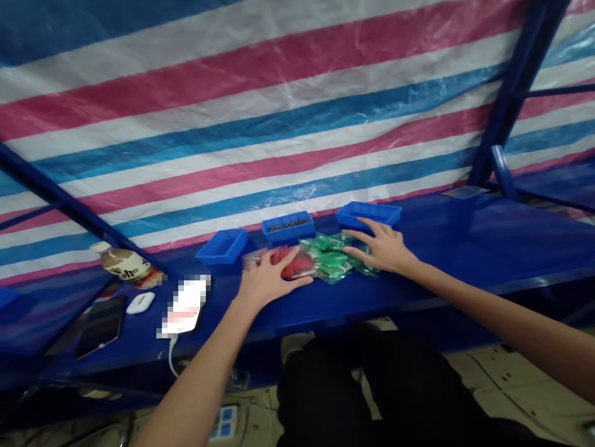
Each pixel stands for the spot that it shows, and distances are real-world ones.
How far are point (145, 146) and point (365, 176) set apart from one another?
0.61 m

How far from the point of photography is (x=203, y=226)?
2.207 ft

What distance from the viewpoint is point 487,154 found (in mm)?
575

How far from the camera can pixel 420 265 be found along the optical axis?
0.35 m

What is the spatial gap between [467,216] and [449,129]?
396 millimetres

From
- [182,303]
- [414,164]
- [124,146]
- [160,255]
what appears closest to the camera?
[182,303]

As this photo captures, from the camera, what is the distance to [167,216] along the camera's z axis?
62.3cm

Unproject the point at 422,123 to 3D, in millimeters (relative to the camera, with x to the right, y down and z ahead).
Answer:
(325, -346, 534)

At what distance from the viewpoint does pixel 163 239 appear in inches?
26.52

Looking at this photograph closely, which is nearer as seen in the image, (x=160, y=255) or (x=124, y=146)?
(x=124, y=146)

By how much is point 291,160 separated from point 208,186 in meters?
0.27

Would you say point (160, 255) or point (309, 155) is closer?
point (309, 155)

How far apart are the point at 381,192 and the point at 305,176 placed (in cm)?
25.1

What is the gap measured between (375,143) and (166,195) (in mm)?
642

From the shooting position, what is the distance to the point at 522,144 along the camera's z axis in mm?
606

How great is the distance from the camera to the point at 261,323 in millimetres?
362

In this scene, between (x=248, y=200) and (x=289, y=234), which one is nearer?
(x=289, y=234)

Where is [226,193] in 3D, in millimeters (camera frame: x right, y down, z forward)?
(-225, -127, 619)

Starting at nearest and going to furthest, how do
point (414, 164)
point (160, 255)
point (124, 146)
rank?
point (124, 146) → point (414, 164) → point (160, 255)

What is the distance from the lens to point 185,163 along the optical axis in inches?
21.14

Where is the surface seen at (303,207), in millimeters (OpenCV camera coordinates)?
(20, -69, 661)

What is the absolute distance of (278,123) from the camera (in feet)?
1.56

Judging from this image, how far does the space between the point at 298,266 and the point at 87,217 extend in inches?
24.78
